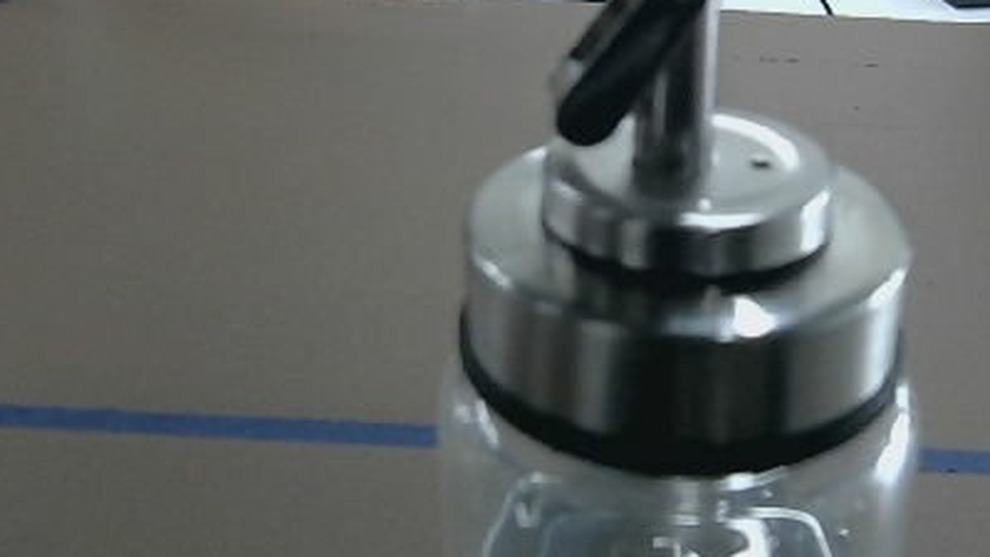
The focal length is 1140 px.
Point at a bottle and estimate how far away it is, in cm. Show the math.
Position in the image: (681, 434)
Edges: (466, 300), (902, 300)
Span in pixels = 902 - 466 = 436 px
True span ≈ 4.8 cm
Depth = focal length · true span / span in pixels = 1140 · 4.8 / 436 = 12.6 cm
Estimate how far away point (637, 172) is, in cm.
12.4
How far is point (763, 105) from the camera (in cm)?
57.3
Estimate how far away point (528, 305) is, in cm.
11.6
